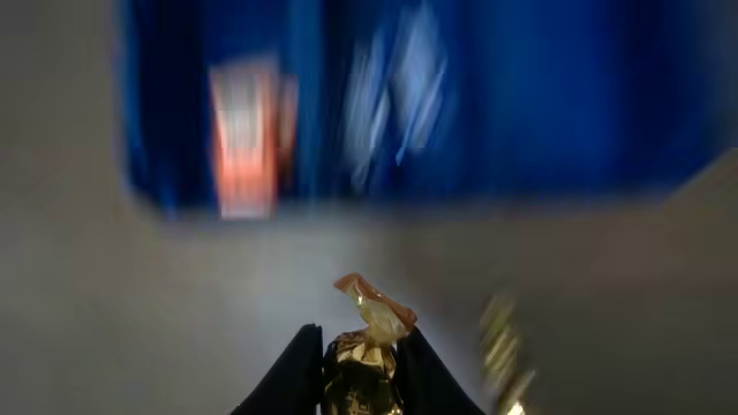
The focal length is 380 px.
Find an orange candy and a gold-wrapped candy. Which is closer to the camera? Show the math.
Orange candy: pixel (246, 131), depth ≈ 21.2 cm
Gold-wrapped candy: pixel (371, 310), depth ≈ 9.3 cm
Comparison: 9.3 < 21.2
Closer: gold-wrapped candy
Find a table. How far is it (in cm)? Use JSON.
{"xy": [69, 301], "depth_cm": 25.4}
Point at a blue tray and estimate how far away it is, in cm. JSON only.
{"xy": [520, 115], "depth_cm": 22.8}
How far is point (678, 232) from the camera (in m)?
0.242
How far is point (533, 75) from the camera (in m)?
0.229
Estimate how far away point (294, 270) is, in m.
0.249
